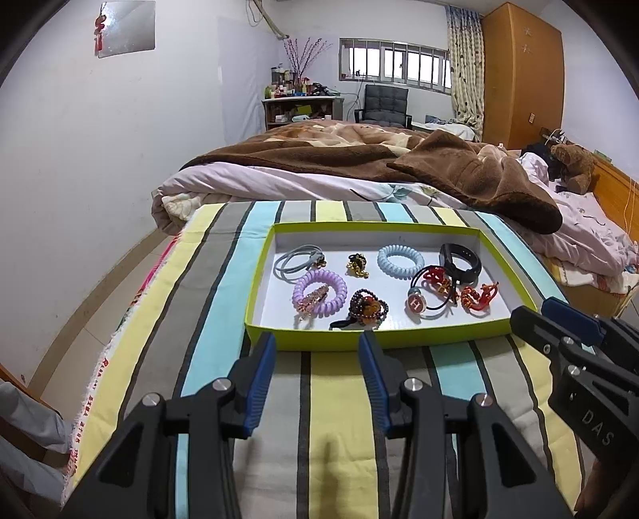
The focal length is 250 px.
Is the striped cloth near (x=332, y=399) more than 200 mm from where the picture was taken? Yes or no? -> no
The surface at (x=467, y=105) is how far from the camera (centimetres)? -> Estimated at 162 cm.
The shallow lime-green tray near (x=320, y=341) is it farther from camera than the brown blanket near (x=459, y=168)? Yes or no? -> no
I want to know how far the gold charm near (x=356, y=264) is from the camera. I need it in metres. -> Somewhere near 0.26 m.
